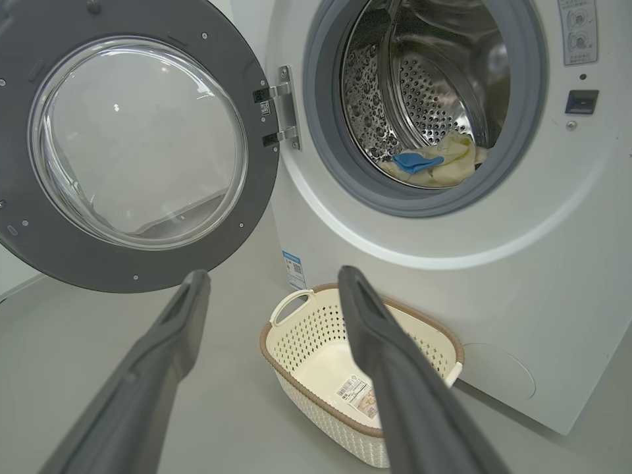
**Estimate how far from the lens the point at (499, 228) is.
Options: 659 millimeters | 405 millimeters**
405 millimeters

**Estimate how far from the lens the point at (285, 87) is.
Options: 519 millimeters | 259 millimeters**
519 millimeters

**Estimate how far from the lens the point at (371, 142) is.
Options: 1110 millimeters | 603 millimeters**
603 millimeters

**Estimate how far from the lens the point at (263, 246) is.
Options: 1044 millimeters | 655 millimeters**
1044 millimeters

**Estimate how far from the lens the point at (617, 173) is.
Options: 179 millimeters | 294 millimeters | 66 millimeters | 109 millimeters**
294 millimeters

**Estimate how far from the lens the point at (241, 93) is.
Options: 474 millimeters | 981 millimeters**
474 millimeters

